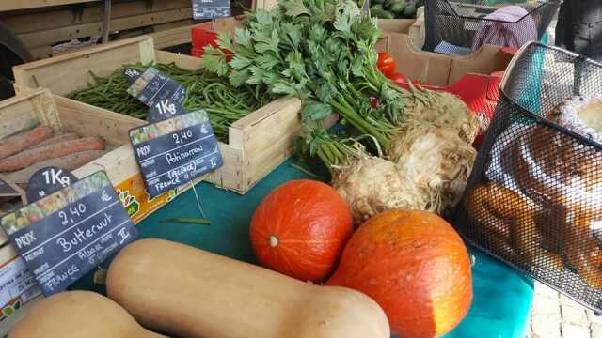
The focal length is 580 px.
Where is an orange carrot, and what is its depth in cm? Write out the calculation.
Position in the image: (56, 162)
Endpoints: (6, 177), (104, 152)
Size in pixels = √((104 - 6)² + (177 - 152)²) = 101 px
Actual size ≈ 16.9 cm
Depth = focal length · actual size / size in pixels = 580 · 16.9 / 101 = 97.0 cm
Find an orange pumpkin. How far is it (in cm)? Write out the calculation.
Position in the image: (301, 229)
Endpoints: (266, 267), (337, 192)
Size in pixels = √((337 - 266)² + (267 - 192)²) = 103 px
Actual size ≈ 13.8 cm
Depth = focal length · actual size / size in pixels = 580 · 13.8 / 103 = 77.7 cm
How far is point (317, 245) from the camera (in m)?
0.771
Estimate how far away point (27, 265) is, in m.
0.710
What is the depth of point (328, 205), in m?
0.793
